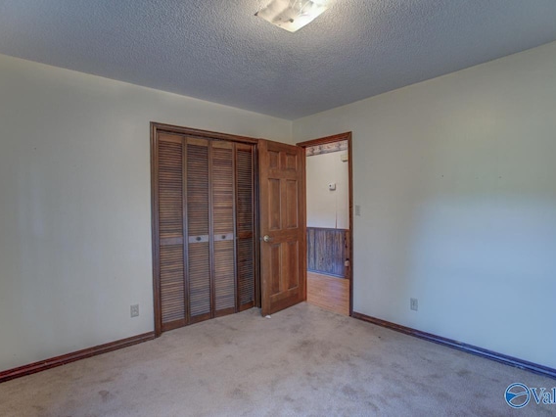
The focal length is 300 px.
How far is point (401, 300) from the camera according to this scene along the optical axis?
301cm

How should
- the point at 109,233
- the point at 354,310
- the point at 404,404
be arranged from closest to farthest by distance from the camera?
1. the point at 404,404
2. the point at 109,233
3. the point at 354,310

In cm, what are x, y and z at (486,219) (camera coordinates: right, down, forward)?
(179, 10, 246)

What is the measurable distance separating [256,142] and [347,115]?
45.6 inches

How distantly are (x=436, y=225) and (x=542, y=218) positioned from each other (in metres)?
0.78

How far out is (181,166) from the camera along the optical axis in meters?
3.22

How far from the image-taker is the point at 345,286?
4816 mm

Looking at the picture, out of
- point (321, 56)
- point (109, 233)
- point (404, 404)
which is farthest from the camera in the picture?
point (109, 233)

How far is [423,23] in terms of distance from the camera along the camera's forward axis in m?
1.88

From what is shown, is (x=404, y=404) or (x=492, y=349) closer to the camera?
(x=404, y=404)

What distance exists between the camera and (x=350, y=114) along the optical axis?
3.46 meters

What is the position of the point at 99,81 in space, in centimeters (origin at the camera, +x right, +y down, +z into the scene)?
(-161, -114, 271)

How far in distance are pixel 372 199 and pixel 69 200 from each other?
2.92 meters

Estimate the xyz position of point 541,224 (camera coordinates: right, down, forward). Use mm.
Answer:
(2019, 123, 2194)

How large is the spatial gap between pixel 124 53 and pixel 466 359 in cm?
367

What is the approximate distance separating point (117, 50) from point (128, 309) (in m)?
2.25

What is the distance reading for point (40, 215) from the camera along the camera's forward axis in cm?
246

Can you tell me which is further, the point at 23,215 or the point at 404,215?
the point at 404,215

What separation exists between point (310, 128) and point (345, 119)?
0.56 m

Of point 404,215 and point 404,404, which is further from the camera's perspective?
point 404,215

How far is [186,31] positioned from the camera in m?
1.99

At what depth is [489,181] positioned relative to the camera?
244 centimetres

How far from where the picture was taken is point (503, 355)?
7.76ft
